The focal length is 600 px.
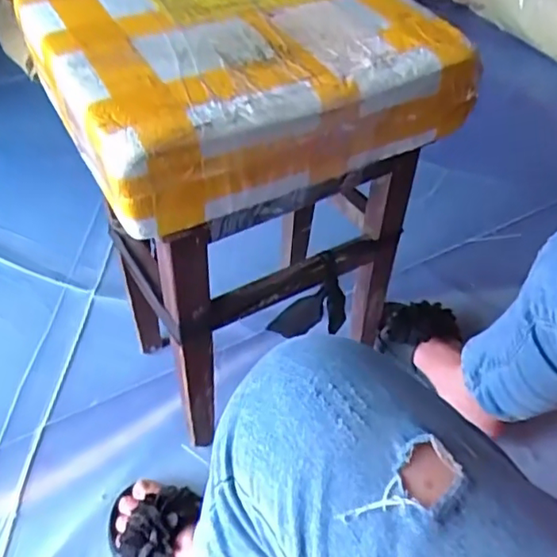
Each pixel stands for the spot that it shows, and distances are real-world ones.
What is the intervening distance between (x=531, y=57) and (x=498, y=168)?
0.455 m

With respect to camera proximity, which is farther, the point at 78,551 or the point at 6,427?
the point at 6,427

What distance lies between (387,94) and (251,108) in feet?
0.424

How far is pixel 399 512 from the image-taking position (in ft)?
0.984

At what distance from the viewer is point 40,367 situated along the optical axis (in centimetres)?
89.0

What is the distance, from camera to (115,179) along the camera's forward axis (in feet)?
1.461

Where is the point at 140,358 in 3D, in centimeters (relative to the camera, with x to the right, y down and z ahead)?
(-20.0, 11.6, 89.0)

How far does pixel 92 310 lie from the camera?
0.951 meters

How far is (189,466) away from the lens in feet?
2.654

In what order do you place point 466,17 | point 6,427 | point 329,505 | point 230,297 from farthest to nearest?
point 466,17 → point 6,427 → point 230,297 → point 329,505

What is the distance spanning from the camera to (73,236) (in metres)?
1.032

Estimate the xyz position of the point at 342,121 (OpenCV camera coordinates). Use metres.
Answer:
(0.054, -0.133, 0.501)

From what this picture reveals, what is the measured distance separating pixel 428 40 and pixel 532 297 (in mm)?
254

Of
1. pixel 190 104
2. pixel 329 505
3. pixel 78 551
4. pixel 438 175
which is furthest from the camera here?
pixel 438 175

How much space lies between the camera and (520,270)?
104.7 cm

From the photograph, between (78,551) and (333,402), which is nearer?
(333,402)

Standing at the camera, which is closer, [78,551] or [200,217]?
[200,217]

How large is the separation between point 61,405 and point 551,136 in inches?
44.77

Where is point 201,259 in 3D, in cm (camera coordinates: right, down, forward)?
(-7.3, -1.9, 57.0)

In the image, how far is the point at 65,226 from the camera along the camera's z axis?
3.421 ft

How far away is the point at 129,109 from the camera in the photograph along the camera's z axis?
458 millimetres

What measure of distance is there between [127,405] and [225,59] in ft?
1.723

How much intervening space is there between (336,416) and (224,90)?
10.96 inches
